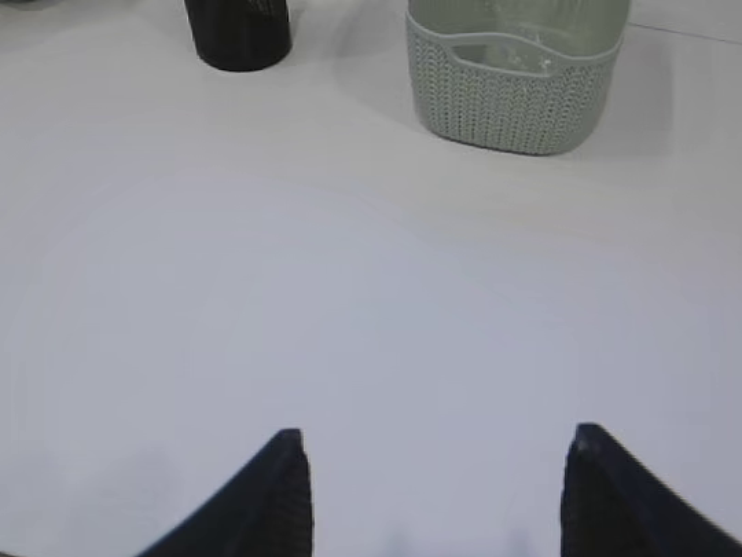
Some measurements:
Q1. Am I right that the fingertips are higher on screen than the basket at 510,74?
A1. no

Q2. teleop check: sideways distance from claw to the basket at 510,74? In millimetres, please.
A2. right by 58

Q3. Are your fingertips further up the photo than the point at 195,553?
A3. yes

